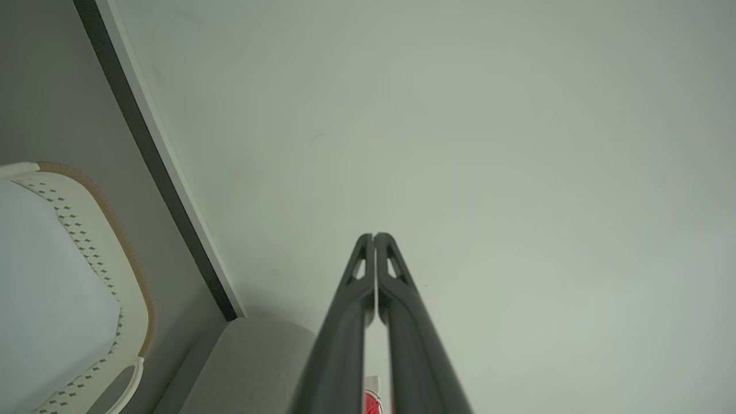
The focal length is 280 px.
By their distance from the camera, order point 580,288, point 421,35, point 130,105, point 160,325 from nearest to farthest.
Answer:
point 421,35 → point 130,105 → point 160,325 → point 580,288

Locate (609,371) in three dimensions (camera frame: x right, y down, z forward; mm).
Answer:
(806, 513, 908)

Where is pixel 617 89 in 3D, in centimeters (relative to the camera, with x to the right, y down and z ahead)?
(42.9, -22.4, 46.9)

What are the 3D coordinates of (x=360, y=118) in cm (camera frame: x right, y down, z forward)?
(-1.6, -18.7, 52.0)

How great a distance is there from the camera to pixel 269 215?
644mm

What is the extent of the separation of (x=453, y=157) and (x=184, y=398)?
717mm

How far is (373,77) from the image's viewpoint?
48.1cm

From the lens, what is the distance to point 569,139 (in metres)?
0.522

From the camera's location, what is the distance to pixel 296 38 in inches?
17.90

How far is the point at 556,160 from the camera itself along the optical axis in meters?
0.545

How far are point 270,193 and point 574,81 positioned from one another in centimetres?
61.0

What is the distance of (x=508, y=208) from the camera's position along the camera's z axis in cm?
60.7

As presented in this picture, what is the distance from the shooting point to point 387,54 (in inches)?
18.21

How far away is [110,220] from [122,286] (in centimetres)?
10.9

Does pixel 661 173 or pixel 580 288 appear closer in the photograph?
pixel 661 173

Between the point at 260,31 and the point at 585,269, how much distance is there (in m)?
0.864

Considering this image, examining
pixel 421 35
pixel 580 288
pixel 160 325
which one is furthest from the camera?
pixel 580 288

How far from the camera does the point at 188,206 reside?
24.61 inches

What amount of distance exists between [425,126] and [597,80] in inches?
11.67

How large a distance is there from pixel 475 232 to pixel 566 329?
0.474 meters

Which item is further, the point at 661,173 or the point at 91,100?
the point at 661,173

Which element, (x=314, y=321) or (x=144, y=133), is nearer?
(x=144, y=133)

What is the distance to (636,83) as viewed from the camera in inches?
18.18
